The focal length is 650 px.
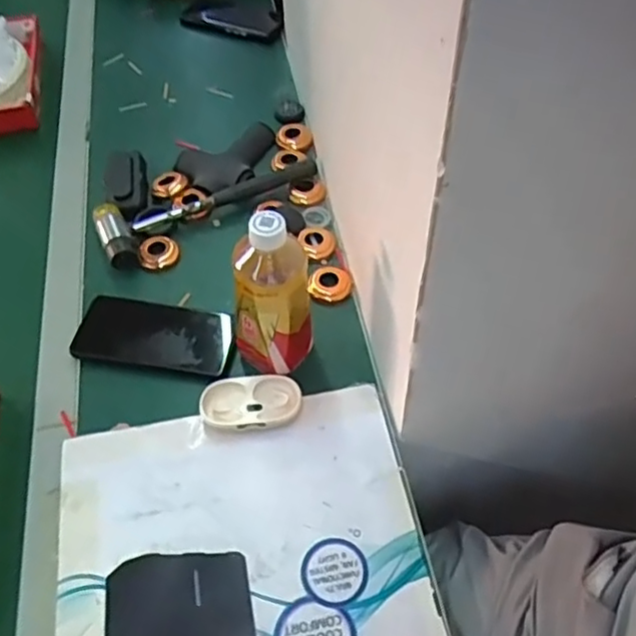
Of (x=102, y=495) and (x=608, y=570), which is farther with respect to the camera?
(x=102, y=495)

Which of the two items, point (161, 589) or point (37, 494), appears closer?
point (161, 589)

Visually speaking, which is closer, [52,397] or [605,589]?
[605,589]

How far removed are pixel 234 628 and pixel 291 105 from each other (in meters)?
0.667

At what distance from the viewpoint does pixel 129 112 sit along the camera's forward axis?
91.3 cm

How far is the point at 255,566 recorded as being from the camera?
0.548 metres

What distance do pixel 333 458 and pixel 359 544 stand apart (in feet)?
0.269

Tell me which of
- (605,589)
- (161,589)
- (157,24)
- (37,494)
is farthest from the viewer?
(157,24)

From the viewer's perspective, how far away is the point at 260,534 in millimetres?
565

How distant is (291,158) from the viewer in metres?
0.837

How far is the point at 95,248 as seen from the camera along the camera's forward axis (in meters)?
0.751

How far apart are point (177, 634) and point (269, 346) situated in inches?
10.01

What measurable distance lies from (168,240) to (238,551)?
367 millimetres

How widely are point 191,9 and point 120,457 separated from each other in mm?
761

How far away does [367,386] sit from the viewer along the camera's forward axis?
0.645 meters

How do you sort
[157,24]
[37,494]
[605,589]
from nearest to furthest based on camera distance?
[605,589]
[37,494]
[157,24]

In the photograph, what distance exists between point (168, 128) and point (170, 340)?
1.182ft

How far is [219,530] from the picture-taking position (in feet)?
1.860

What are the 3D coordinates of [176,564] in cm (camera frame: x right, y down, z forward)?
(-12.0, 21.0, 55.2)

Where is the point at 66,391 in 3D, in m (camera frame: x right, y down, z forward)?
(-0.252, 0.073, 0.651)

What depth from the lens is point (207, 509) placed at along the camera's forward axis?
57.7cm

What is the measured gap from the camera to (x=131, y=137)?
0.874 metres

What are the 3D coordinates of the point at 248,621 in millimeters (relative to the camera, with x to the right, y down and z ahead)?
(-56, 246, 525)
